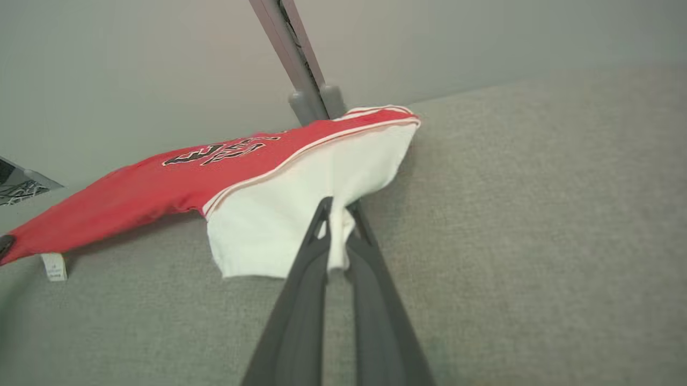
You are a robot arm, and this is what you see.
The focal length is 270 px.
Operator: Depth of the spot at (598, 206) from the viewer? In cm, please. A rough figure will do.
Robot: The depth is 15 centimeters.
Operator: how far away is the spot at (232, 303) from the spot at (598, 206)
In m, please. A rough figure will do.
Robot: They're about 0.24 meters apart.
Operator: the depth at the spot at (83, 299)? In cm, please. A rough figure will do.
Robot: 22 centimeters from the camera.
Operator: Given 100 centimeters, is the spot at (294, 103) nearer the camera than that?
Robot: yes
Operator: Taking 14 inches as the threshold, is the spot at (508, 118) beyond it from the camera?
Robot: no
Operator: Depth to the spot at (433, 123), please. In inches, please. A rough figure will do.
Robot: About 9 inches.
